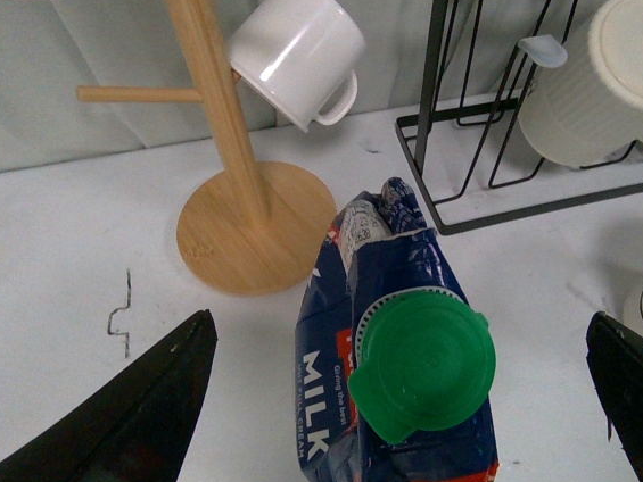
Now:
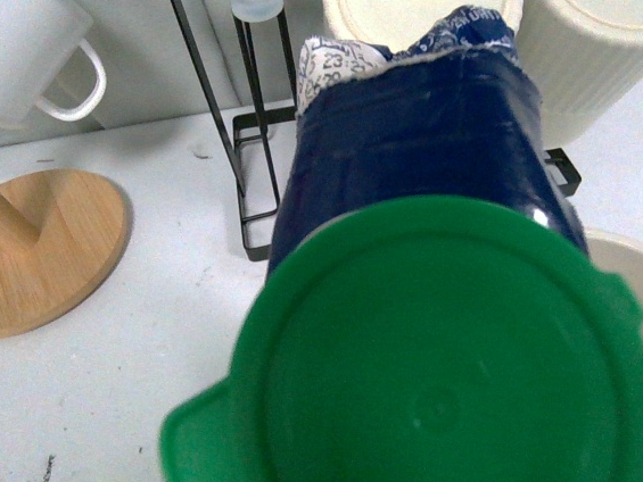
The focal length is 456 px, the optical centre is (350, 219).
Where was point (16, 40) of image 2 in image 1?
[335, 69]
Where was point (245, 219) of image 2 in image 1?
[431, 203]
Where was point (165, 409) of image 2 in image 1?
hidden
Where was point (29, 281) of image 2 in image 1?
[277, 251]
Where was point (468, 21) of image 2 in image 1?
on the gripper
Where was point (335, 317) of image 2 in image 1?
moved
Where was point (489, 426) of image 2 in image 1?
on the gripper
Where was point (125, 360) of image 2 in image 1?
hidden
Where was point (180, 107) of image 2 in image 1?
hidden
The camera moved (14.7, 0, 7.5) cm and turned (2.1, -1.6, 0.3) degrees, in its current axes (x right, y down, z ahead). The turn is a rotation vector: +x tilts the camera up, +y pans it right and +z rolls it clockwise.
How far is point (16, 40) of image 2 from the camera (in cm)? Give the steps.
Match in image 1: (335, 69)
Lens distortion: small
Corrected for the turn = (335, 69) rotated by (-2.1, 1.6, -0.3) degrees = (347, 87)
Parallax in x = 347 - 16 = 331 px
Pixels from centre = 347 - 350 = -3 px
Depth = (focal length * move right - pixels from centre * move ahead) / parallax = (456 * 14.7 - (-3) * 7.5) / 331 = (6703.2 - (-22.5)) / 331 = 6725.7 / 331 = 20.3 cm
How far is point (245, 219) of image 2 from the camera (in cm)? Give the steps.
Match in image 1: (431, 203)
Lens distortion: small
Corrected for the turn = (431, 203) rotated by (-2.1, 1.6, -0.3) degrees = (444, 219)
Parallax in x = 444 - 245 = 199 px
Pixels from centre = 444 - 350 = 94 px
Depth = (focal length * move right - pixels from centre * move ahead) / parallax = (456 * 14.7 - 94 * 7.5) / 199 = (6703.2 - 705) / 199 = 5998.2 / 199 = 30.1 cm
